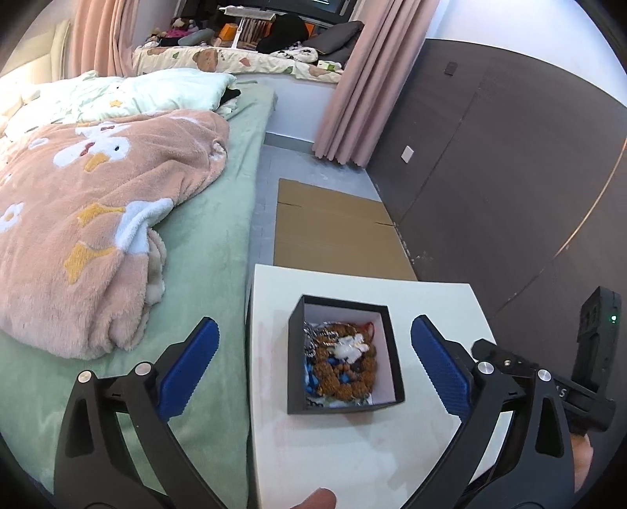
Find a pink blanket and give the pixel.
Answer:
[78, 219]

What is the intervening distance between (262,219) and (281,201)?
195 mm

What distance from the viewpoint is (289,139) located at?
162.5cm

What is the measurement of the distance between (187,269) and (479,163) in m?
1.074

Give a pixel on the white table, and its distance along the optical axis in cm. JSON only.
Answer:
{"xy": [353, 450], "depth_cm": 19.2}

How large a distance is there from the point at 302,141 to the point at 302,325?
5.500ft

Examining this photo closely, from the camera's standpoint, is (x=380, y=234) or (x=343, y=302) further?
(x=380, y=234)

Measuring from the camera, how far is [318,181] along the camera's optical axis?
1.479 m

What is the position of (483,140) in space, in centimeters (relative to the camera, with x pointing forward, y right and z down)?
(76.2, 72.6, -47.4)

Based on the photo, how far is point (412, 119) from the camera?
1272mm

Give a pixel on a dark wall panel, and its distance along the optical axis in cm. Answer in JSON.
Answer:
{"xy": [510, 176], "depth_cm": 64.4}

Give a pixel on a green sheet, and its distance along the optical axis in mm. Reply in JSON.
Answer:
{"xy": [204, 274], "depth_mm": 291}

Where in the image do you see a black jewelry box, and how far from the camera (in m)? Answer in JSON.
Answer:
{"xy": [345, 356], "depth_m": 0.241}

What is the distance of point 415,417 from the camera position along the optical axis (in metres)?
0.234

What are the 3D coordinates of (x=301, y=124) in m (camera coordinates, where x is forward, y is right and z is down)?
(1.563, -0.085, -0.910)

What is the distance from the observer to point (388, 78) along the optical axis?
1234 millimetres

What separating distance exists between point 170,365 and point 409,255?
1269mm

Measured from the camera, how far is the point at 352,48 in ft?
4.238

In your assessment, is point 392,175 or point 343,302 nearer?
point 343,302

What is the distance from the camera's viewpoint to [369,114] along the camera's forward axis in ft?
4.665

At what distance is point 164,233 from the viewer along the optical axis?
1.016 ft

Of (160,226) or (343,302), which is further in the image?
(160,226)
